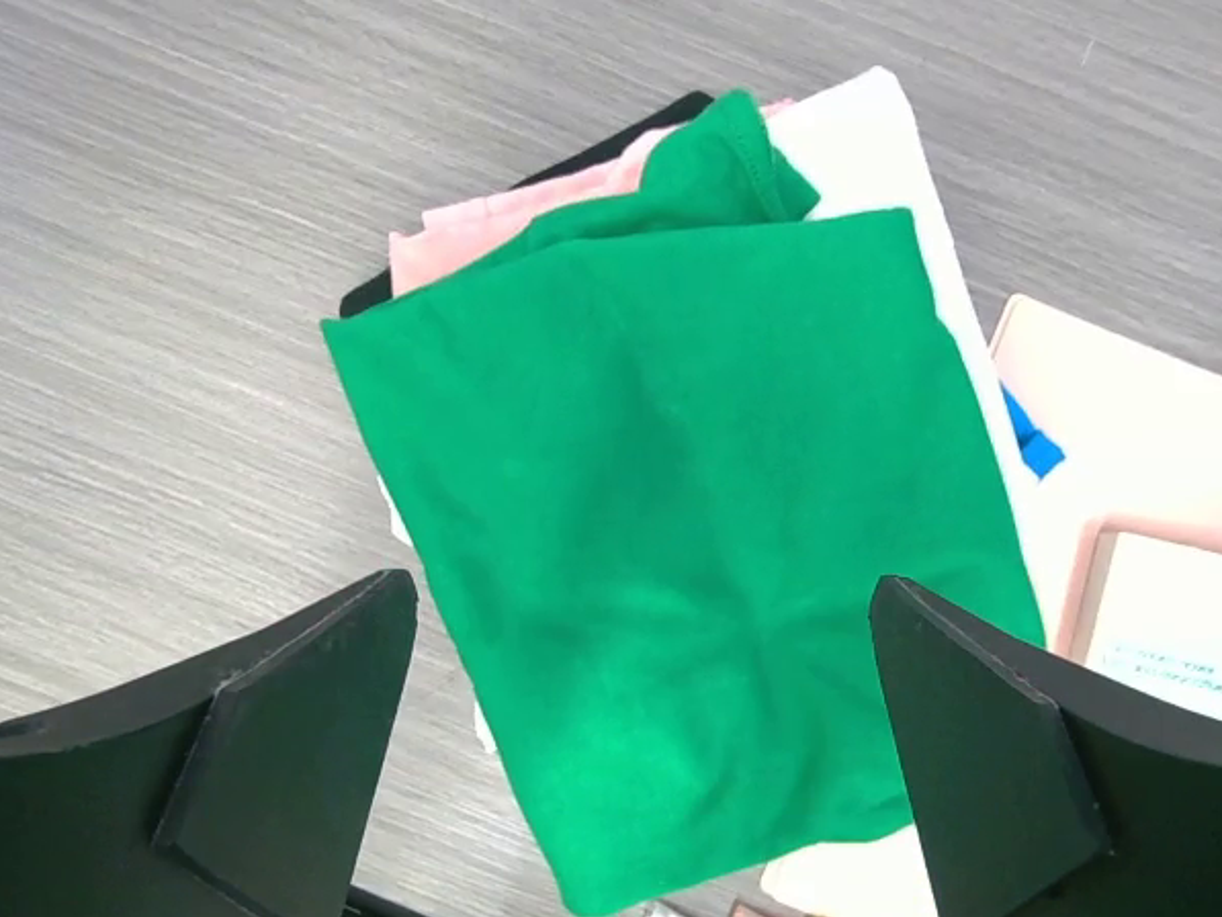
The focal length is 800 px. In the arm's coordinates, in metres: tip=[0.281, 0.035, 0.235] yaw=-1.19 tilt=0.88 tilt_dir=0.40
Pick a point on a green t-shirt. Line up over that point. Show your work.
Green t-shirt: pixel (662, 434)
Going straight down, the gripper lands at: (649, 545)
Gap right in the image ≈ 0.004 m
Gap up in the image ≈ 0.036 m
Image right, in the arm's axes = (cos(yaw), sin(yaw)) = (cos(-1.19), sin(-1.19)) = (0.372, -0.928)
Image up, in the arm's axes = (-sin(yaw), cos(yaw)) = (0.928, 0.372)
Move = gap right × image right + gap up × image up = 0.004 × (0.372, -0.928) + 0.036 × (0.928, 0.372) = (0.035, 0.010) m
New position = tip + move = (0.281, 0.035) + (0.035, 0.010) = (0.316, 0.045) m
Length of the move = √(0.035² + 0.010²) = 0.036 m
Lined up before the move (within 0.02 m)? 0.036 ≥ 0.02, so no
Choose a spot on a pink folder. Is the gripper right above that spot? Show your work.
Pink folder: pixel (1186, 455)
Going straight down, the gripper lands at: (649, 545)
Gap right in the image ≈ 0.244 m
Gap up in the image ≈ 0.037 m
Image right, in the arm's axes = (cos(yaw), sin(yaw)) = (cos(-1.19), sin(-1.19)) = (0.372, -0.928)
Image up, in the arm's axes = (-sin(yaw), cos(yaw)) = (0.928, 0.372)
Move = gap right × image right + gap up × image up = 0.244 × (0.372, -0.928) + 0.037 × (0.928, 0.372) = (0.125, -0.213) m
New position = tip + move = (0.281, 0.035) + (0.125, -0.213) = (0.406, -0.178) m
Length of the move = √(0.125² + (-0.213)²) = 0.247 m
Lined up (within 0.02 m)? 0.247 ≥ 0.02, so no
